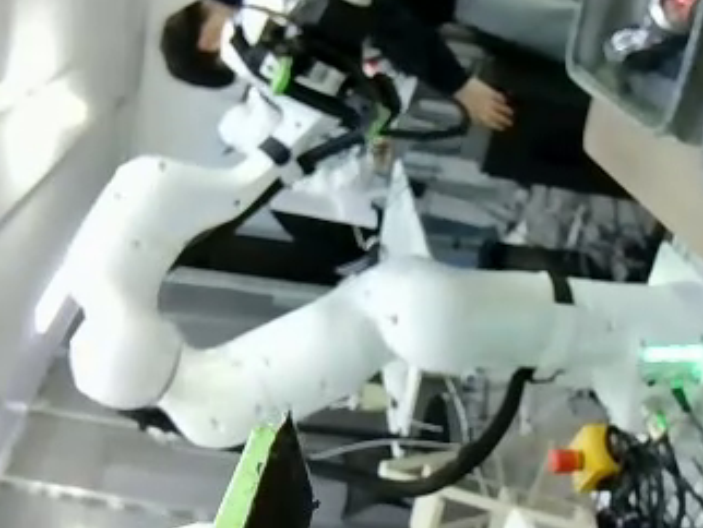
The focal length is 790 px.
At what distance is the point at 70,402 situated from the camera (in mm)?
4210

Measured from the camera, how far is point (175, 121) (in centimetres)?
582.3

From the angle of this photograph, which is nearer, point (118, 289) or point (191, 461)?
point (118, 289)

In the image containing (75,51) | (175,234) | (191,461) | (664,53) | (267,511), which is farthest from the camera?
(75,51)

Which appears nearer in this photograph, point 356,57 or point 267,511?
point 267,511

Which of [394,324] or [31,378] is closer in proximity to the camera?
[394,324]

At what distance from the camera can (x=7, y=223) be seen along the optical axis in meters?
3.860

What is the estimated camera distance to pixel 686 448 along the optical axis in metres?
0.864

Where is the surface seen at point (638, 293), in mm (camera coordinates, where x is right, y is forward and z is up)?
(336, 902, -37)

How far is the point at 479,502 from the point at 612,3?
1.879 meters

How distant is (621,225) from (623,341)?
214.0 centimetres

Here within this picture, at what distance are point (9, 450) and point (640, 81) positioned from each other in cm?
373.0

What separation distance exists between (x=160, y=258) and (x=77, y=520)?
3.018m

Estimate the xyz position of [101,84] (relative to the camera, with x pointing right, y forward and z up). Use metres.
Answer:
(-1.680, 5.063, 1.159)

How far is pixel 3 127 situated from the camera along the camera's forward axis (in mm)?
3613

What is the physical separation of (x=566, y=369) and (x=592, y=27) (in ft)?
1.282

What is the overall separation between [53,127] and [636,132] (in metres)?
4.098

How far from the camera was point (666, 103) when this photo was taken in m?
0.755

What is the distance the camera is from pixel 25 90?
3794 millimetres

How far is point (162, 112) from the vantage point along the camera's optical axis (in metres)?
5.818

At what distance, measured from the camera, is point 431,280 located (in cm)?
83.6

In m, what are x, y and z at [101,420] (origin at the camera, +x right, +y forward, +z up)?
(-1.360, 4.143, -0.838)

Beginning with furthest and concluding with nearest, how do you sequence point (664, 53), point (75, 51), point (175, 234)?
point (75, 51) > point (175, 234) > point (664, 53)
